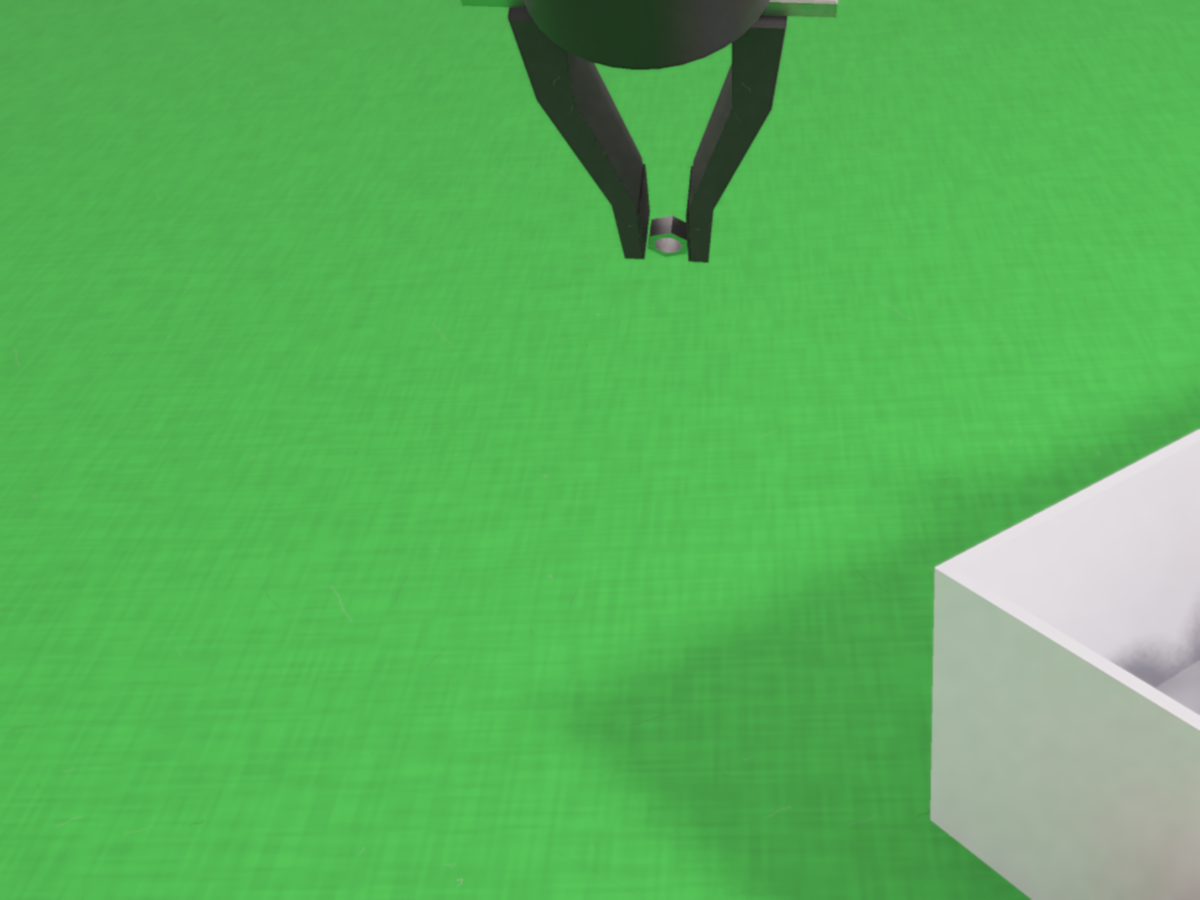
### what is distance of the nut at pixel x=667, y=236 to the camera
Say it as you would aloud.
forty-nine centimetres

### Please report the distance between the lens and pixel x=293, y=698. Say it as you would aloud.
seventy centimetres

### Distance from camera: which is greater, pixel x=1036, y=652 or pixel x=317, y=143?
pixel x=317, y=143

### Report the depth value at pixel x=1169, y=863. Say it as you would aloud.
forty-nine centimetres

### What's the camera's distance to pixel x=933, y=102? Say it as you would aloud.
one hundred thirty-one centimetres

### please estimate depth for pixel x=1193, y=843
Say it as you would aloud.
forty-seven centimetres

